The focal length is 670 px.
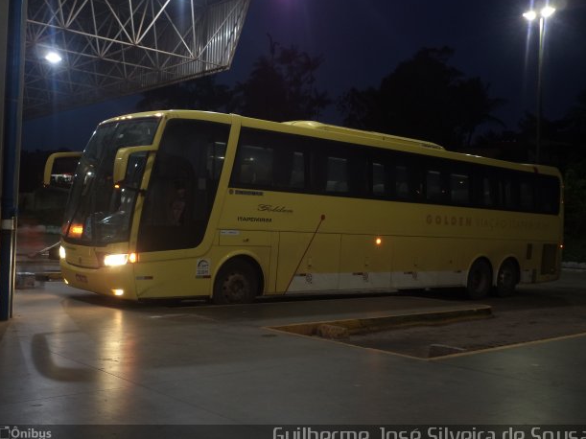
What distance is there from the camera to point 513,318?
565 inches

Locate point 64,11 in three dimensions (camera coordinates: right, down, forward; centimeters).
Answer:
(-850, -777, 2473)

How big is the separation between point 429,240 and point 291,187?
479cm

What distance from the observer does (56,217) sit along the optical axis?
38.6 m

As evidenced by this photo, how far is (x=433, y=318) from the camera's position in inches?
499

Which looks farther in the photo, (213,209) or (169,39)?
(169,39)

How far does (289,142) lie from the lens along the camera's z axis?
13638 millimetres

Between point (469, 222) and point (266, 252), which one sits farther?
point (469, 222)

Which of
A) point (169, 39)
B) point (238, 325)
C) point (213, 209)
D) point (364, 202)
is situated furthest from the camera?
point (169, 39)

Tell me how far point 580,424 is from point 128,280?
300 inches

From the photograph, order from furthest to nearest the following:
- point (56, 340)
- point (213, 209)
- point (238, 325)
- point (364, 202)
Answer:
point (364, 202), point (213, 209), point (238, 325), point (56, 340)

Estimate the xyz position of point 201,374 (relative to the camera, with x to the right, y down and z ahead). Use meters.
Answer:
(-0.96, 1.63, 7.00)

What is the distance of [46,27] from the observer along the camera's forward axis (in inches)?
915

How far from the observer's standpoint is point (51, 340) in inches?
334

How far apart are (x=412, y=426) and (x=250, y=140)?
8.24 meters

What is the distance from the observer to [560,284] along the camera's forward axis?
946 inches

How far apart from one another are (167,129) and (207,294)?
3061 millimetres

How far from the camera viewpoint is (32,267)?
19.1 metres

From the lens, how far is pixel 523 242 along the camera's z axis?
19.4 meters

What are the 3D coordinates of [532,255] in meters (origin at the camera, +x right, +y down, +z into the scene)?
(7.09, 1.06, 19.74)

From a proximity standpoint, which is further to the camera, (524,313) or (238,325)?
(524,313)

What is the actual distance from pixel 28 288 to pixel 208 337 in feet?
21.3

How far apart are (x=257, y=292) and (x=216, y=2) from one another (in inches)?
515
